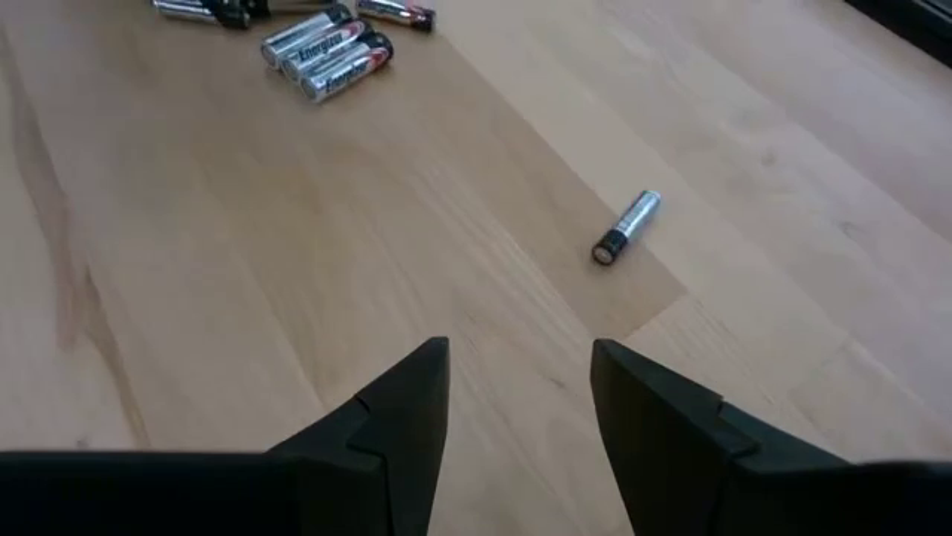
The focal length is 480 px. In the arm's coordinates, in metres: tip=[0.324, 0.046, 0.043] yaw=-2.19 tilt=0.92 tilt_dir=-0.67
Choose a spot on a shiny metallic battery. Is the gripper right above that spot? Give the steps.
Shiny metallic battery: at (322, 51)
Going straight down, the gripper lands at: (497, 420)
Offset right in the picture: about -0.084 m
Offset up in the picture: about 0.166 m
Picture right, in the arm's axes = (cos(yaw), sin(yaw)) = (cos(-2.19), sin(-2.19)) = (-0.580, -0.814)
Picture up, in the arm's axes = (-sin(yaw), cos(yaw)) = (0.814, -0.580)
Move = offset right * picture right + offset up * picture up = -0.084 * (-0.580, -0.814) + 0.166 * (0.814, -0.580) = (0.184, -0.028) m
Target = tip + move = (0.324, 0.046) + (0.184, -0.028) = (0.508, 0.018) m
Length of the move = sqrt(0.184^2 + (-0.028)^2) = 0.186 m
Lined up (within 0.02 m)? 0.186 >= 0.02, so no
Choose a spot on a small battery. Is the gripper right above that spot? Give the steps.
Small battery: at (622, 233)
Going straight down, the gripper lands at: (497, 420)
Offset right in the picture: about 0.053 m
Offset up in the picture: about 0.079 m
Picture right, in the arm's axes = (cos(yaw), sin(yaw)) = (cos(-2.19), sin(-2.19)) = (-0.580, -0.814)
Picture up, in the arm's axes = (-sin(yaw), cos(yaw)) = (0.814, -0.580)
Move = offset right * picture right + offset up * picture up = 0.053 * (-0.580, -0.814) + 0.079 * (0.814, -0.580) = (0.034, -0.089) m
Target = tip + move = (0.324, 0.046) + (0.034, -0.089) = (0.358, -0.043) m
Length of the move = sqrt(0.034^2 + (-0.089)^2) = 0.095 m
Lined up (within 0.02 m)? 0.095 >= 0.02, so no
